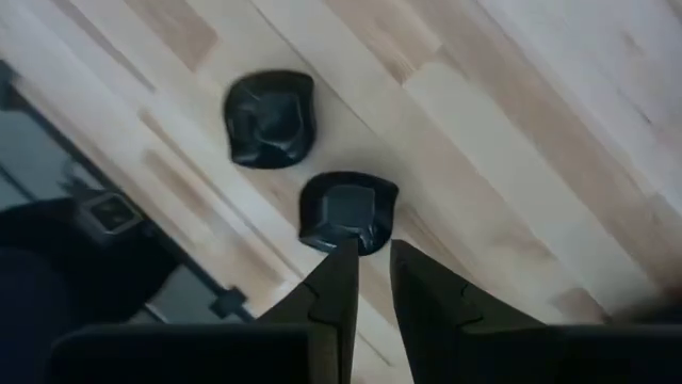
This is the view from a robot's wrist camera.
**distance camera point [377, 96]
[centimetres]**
Estimated at 29.7 centimetres.

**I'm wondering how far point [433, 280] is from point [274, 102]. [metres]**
approx 0.257 metres

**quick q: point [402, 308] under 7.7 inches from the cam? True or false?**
True

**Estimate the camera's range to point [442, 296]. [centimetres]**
6.9 centimetres from the camera.

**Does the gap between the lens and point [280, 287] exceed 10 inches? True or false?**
True

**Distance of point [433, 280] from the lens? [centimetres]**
Looks like 7.7 centimetres.

